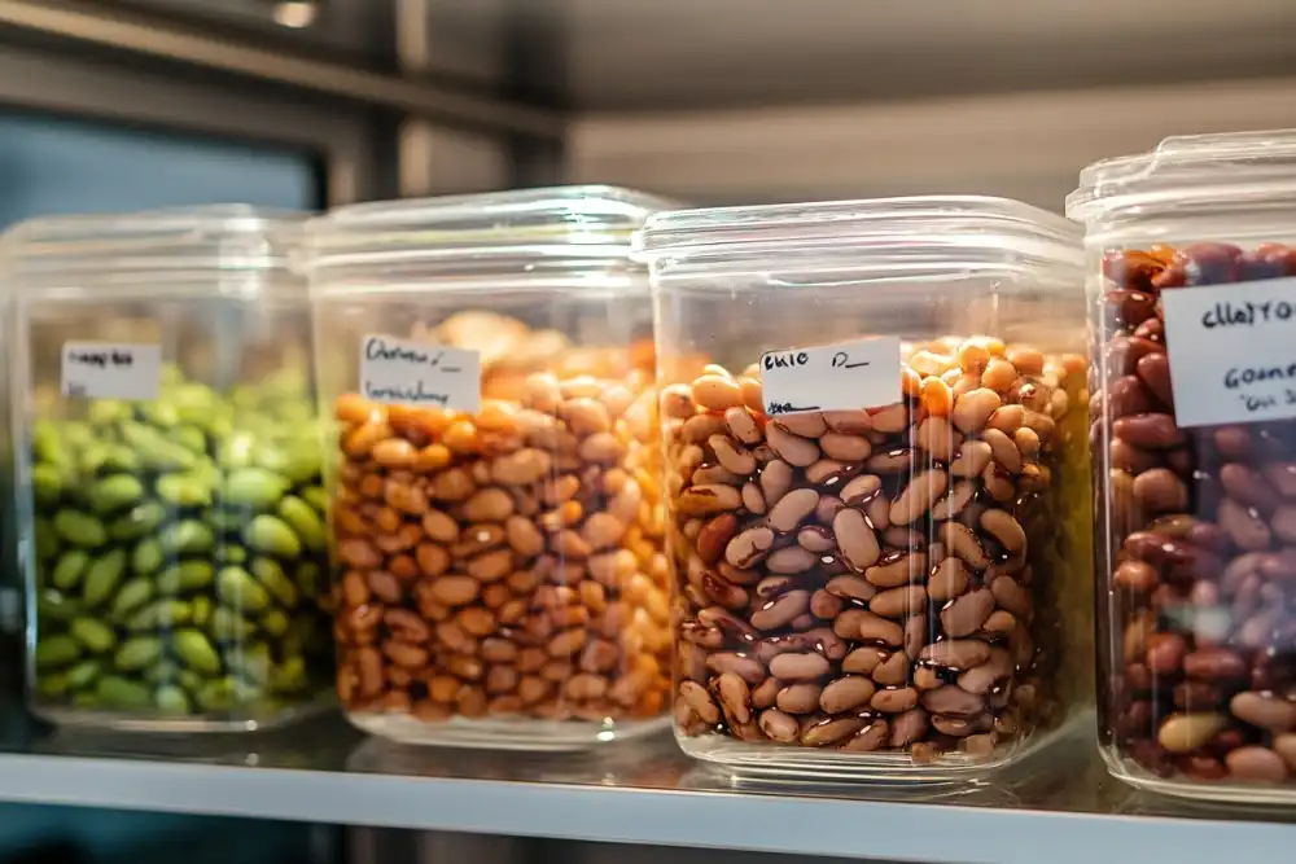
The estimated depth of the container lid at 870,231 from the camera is 66.2 centimeters.
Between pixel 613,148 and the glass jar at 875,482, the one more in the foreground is the glass jar at 875,482.
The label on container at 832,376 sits 64.4 centimeters from the camera.
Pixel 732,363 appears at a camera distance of 67.7 centimeters.
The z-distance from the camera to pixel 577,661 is 70.5 centimeters.
